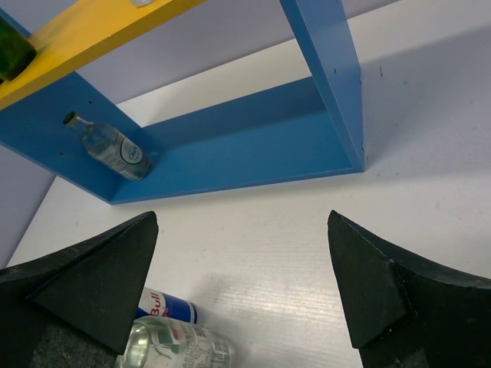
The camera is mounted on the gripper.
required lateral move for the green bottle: left
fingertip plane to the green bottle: 29.2cm
